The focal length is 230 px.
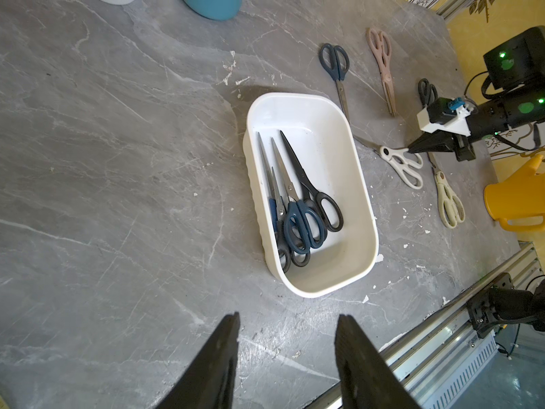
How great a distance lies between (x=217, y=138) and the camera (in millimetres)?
320

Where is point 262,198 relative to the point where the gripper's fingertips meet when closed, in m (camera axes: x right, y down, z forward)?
(-0.016, -0.055, 0.165)

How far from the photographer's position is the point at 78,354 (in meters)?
0.229

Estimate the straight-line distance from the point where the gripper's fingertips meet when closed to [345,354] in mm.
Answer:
25

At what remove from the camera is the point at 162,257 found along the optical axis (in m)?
0.269

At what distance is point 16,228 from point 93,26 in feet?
0.756

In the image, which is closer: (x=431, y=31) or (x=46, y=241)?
(x=46, y=241)

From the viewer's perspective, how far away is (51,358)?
0.728ft

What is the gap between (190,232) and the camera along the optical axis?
28.5 cm

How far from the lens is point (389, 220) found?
1.387 ft

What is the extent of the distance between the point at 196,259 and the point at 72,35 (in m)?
0.283

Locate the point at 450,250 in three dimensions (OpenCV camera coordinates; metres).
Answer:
(0.388, 0.094, 0.481)

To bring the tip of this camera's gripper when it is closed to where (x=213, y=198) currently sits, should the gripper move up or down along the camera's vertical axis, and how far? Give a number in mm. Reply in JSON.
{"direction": "up", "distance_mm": 56}

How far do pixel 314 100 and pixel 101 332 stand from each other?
356mm

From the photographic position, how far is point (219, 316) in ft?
0.923

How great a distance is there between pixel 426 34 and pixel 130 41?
0.753 m

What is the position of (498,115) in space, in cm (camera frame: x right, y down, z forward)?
(34.5, -12.8, 32.6)

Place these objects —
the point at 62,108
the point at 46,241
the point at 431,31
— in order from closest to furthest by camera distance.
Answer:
the point at 46,241 → the point at 62,108 → the point at 431,31

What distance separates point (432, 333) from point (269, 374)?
32.3cm

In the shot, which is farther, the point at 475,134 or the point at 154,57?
the point at 475,134

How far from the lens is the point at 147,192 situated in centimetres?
27.5

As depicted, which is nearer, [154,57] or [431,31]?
[154,57]

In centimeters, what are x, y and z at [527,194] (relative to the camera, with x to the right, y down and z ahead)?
(59.7, -2.3, 50.2)

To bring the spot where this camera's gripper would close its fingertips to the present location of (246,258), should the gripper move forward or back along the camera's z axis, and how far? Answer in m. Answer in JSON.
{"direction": "forward", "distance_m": 0.209}

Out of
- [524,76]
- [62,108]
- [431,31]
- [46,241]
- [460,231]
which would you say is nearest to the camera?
[46,241]

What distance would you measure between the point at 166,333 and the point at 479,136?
1.699 ft

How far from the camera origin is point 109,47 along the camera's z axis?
0.286m
